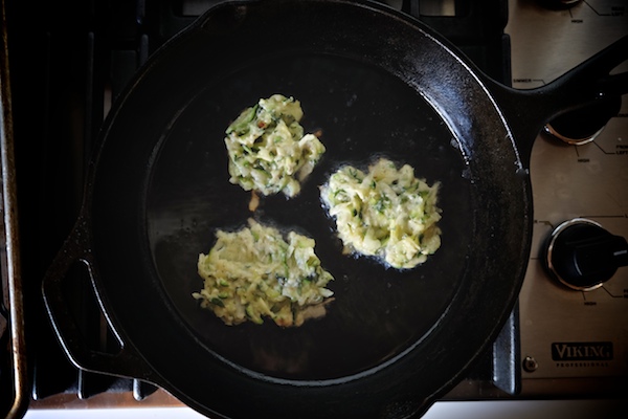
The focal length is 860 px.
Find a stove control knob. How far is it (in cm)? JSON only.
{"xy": [583, 254], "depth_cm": 63.9}
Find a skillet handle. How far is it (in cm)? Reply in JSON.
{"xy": [69, 322], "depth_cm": 62.4}
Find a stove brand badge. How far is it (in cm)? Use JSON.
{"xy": [582, 351], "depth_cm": 68.0}
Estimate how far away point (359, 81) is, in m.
0.73
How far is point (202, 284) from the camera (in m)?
0.72
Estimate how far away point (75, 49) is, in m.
0.69
